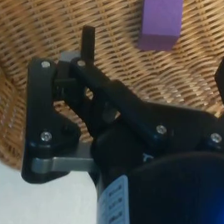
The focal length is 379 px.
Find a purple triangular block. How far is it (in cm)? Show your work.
Location: (161, 14)
Edges: (141, 14), (181, 18)
Size in pixels = √((181 − 141)² + (18 − 14)²) = 40 px
Actual size ≈ 3.1 cm
Depth = focal length × actual size ÷ size in pixels = 379 × 3.1 ÷ 40 = 29.4 cm
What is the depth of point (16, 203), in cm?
46.6
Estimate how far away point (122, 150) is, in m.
0.138
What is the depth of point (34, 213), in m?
0.477
